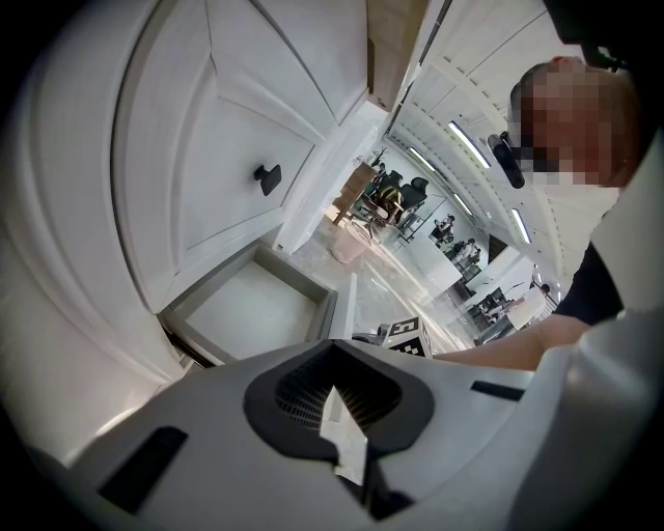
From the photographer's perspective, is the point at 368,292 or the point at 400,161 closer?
the point at 368,292

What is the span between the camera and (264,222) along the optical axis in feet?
0.780

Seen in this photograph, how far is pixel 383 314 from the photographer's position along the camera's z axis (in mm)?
1156

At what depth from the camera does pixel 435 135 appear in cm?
312.3

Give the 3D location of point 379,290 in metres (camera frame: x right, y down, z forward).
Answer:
(0.421, 0.234, 1.389)

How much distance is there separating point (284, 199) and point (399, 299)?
1.576m

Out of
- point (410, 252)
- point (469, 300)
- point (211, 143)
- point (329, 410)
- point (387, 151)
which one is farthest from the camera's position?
point (387, 151)

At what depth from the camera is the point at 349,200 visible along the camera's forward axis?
5.593 feet

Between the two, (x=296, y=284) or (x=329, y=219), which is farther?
(x=329, y=219)

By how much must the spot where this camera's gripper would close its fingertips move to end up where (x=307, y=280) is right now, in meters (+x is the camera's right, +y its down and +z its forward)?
(-0.072, -0.016, 0.276)

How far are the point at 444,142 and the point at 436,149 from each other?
0.861 m

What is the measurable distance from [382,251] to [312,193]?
1.767 m

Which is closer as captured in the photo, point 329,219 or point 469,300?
point 329,219

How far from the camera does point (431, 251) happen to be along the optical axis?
135.49 inches

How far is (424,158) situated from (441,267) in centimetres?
444.0

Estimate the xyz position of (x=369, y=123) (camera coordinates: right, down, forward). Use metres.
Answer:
(0.166, -0.646, 0.556)

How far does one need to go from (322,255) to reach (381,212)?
48.11 inches

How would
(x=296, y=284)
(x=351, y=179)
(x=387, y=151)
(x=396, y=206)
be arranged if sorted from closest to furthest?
(x=296, y=284) → (x=351, y=179) → (x=396, y=206) → (x=387, y=151)

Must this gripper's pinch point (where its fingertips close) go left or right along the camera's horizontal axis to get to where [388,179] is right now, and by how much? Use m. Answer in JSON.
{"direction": "right", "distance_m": 1.136}

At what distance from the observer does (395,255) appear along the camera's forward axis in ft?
8.796

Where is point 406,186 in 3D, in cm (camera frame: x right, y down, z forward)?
(115.7, -126.3, 219.3)

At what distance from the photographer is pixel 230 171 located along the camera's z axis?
10.7 centimetres

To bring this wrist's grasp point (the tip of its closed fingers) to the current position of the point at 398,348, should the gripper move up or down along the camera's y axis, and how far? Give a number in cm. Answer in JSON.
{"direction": "down", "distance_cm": 7.4}

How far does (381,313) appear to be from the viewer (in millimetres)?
1148

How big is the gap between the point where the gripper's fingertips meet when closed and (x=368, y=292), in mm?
1190

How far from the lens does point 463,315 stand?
10.514 feet

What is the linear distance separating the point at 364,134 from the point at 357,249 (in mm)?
800
